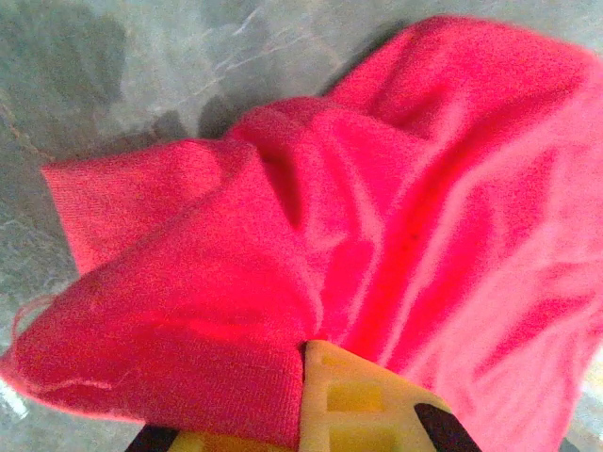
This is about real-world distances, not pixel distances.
- Can you measure point (306, 157) to point (518, 334)?
- 23.2 cm.
- Which lies at the greater depth: point (306, 157) or point (512, 17)?
- Point (512, 17).
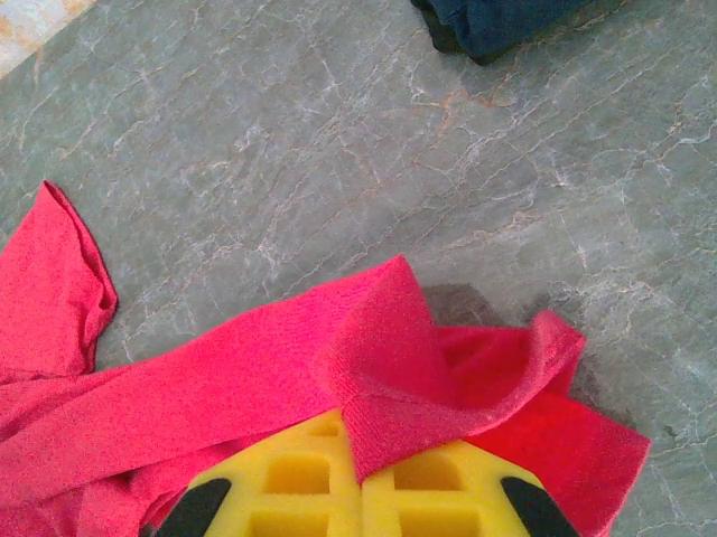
- Can you measure point (482, 467) to point (180, 321)?
- 29.7 cm.
- Which lies at the greater depth: point (81, 251) or point (275, 417)?
- Point (81, 251).
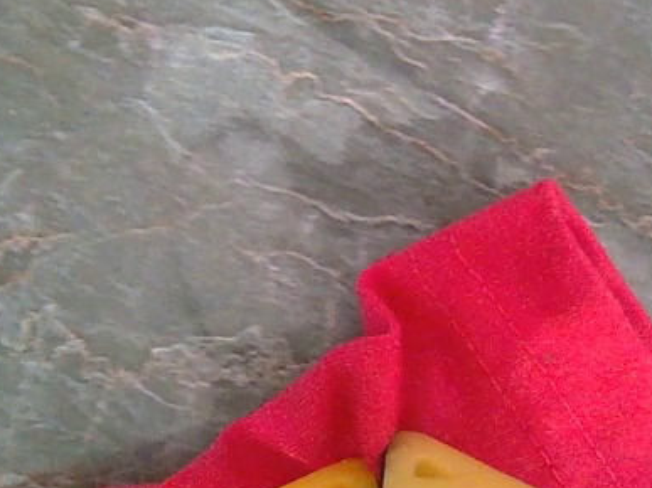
- Can you measure point (457, 345) to point (172, 468)?
- 4.6 cm.
